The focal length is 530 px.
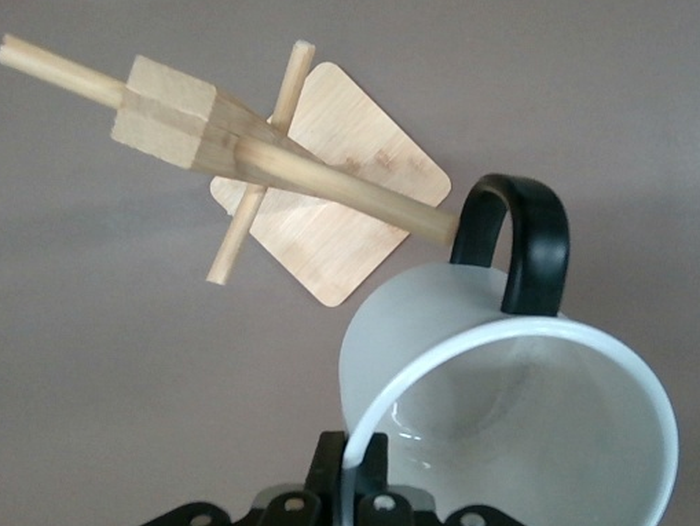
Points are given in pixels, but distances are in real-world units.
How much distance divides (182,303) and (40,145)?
198mm

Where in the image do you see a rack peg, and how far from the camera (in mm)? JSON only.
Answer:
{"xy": [355, 192], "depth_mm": 166}

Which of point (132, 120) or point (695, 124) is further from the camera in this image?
point (695, 124)

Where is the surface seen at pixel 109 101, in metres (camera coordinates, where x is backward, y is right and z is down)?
(-0.179, -0.078, -0.052)

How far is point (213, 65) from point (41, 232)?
22.9 cm

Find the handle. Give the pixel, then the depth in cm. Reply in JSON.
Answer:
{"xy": [532, 238], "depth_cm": 12.8}

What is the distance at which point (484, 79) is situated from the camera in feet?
1.542

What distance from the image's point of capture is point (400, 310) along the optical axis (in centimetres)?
16.4

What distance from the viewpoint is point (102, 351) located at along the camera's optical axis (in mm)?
530

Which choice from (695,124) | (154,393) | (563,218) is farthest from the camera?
(154,393)

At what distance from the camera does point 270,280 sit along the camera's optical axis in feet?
1.660

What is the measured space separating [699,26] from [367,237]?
1.123 ft

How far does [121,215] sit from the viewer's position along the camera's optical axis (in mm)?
517

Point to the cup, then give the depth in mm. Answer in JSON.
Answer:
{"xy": [519, 426], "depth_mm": 204}

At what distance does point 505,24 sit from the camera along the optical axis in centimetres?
46.5

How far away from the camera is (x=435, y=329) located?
13.7cm

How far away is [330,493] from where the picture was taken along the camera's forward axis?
0.127 m

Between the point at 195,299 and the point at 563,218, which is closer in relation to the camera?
the point at 563,218

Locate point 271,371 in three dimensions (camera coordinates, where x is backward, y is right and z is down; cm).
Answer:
(-51.3, -7.4, 10.4)

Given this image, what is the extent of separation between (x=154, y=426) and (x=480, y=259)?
0.451 meters
